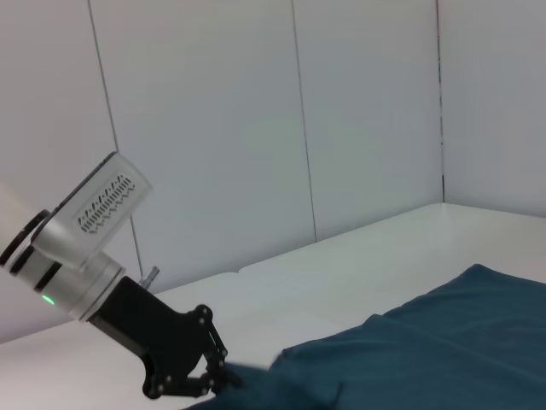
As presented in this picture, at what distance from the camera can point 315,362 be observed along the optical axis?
604 mm

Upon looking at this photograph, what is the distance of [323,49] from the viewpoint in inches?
37.87

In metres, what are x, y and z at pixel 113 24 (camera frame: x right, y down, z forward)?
(-0.243, -0.267, 0.766)

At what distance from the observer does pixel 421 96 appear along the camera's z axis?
111.8cm

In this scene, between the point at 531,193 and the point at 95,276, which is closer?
the point at 95,276

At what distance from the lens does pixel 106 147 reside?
0.791 m

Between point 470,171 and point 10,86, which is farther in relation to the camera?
point 470,171

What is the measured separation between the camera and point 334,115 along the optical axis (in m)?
1.003

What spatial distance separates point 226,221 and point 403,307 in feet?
1.176

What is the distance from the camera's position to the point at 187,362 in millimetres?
459

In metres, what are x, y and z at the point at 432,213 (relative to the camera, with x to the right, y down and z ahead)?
(0.339, 0.015, 1.140)

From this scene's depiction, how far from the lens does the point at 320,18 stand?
37.30 inches

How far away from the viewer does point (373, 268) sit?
869 mm

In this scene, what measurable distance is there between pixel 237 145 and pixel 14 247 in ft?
1.753

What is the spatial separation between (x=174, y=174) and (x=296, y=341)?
35.3cm

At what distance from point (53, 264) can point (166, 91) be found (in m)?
0.473

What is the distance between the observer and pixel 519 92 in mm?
1006

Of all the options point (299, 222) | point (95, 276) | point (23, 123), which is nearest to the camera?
point (95, 276)

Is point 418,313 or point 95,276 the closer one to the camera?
point 95,276

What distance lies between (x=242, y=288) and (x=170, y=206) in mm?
182

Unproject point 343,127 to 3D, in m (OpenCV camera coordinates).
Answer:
(0.128, -0.155, 1.019)

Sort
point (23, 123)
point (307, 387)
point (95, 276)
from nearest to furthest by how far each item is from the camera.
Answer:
point (95, 276)
point (307, 387)
point (23, 123)

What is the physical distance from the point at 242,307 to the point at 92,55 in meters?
0.432
